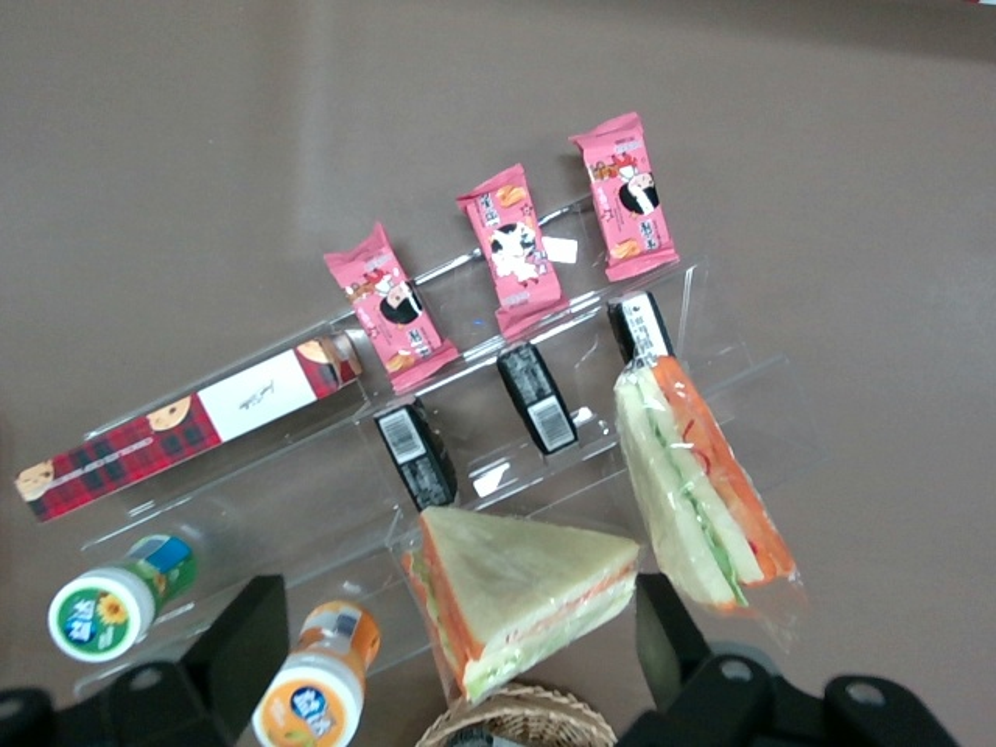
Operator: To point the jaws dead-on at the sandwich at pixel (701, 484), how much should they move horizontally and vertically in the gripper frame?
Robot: You'd move 11.6 cm to the right and 2.9 cm down.
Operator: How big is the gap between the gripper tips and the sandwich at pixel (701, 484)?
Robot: 20.9 cm from the fingertips.
